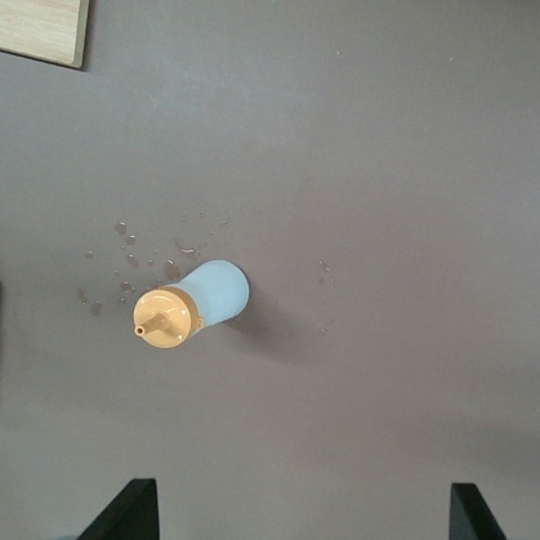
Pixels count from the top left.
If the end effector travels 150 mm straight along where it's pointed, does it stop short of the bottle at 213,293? yep
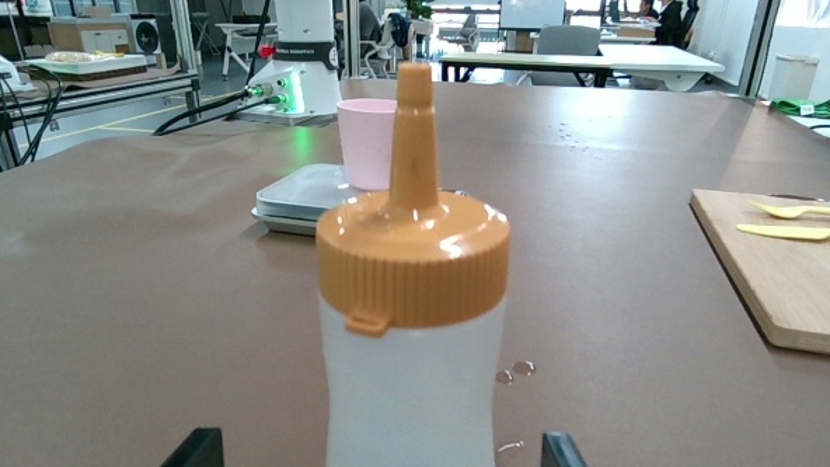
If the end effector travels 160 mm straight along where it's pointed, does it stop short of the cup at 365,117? yep
